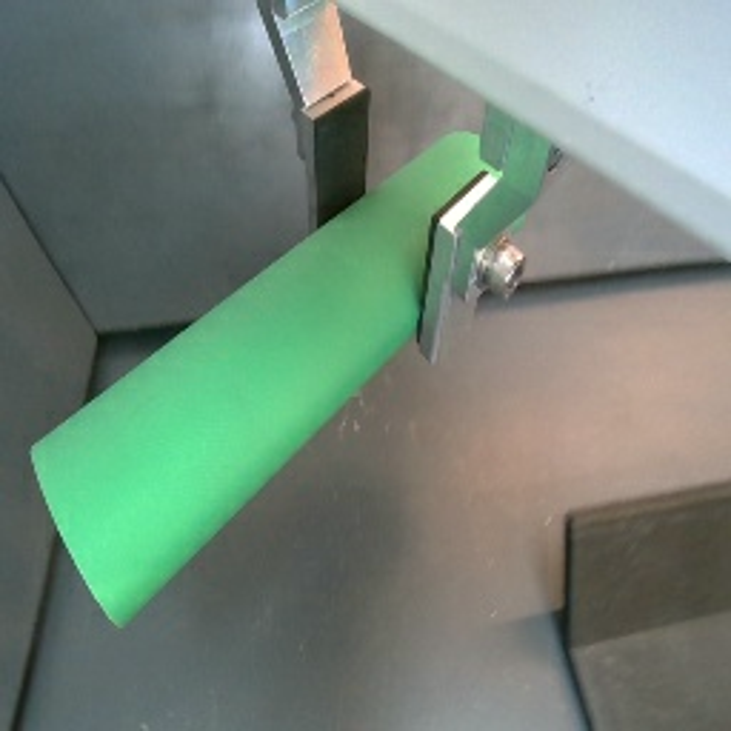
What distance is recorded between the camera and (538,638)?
0.593 feet

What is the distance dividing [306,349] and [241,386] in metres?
0.02

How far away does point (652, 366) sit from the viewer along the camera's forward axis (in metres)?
0.25

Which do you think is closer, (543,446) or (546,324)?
(543,446)

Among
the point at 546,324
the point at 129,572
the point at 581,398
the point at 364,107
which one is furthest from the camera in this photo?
the point at 546,324

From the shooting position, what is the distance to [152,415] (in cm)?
10.7

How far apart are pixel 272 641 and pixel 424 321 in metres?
0.11

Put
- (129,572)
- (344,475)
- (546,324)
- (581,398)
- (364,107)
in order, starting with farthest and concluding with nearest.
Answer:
1. (546,324)
2. (581,398)
3. (344,475)
4. (364,107)
5. (129,572)

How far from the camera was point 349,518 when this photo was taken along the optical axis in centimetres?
20.4

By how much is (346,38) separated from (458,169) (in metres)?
0.12

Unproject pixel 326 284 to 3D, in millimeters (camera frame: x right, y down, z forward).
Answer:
(-9, -19, 133)

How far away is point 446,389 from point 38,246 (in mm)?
221

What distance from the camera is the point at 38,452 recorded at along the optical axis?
104 mm

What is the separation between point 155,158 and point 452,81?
168mm

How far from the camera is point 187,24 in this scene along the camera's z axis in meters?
0.23

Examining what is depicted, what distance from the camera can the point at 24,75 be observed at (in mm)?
227

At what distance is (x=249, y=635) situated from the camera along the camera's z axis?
0.18 meters

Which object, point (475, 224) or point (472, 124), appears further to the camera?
point (472, 124)

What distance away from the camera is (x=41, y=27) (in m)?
0.23

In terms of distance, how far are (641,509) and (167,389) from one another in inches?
6.66

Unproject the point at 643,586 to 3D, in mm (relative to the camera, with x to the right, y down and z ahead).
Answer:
(112, 64, 173)

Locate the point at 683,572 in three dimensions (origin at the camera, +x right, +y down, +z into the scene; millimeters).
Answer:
(129, 60, 174)

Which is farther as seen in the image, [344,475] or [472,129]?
[472,129]
